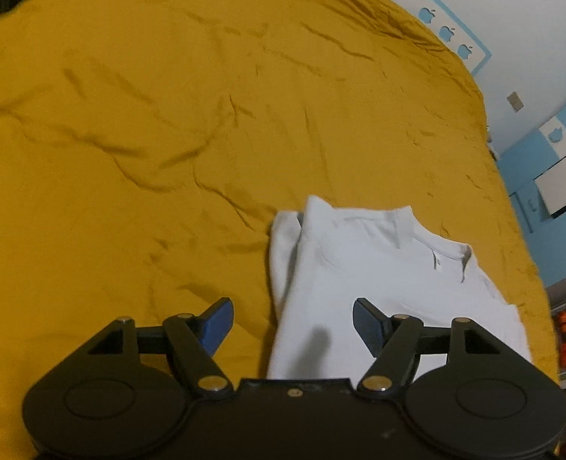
What's the distance from my viewpoint to pixel 398,118 in inches? Use a full sentence. Answer: Pixel 398,118 sits 19.4 in from the camera.
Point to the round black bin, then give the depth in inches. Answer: I can't find the round black bin in this picture.
Point to a mustard bedspread. Answer: 175,139
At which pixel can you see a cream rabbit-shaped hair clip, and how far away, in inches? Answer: This image doesn't seem to have a cream rabbit-shaped hair clip in it.
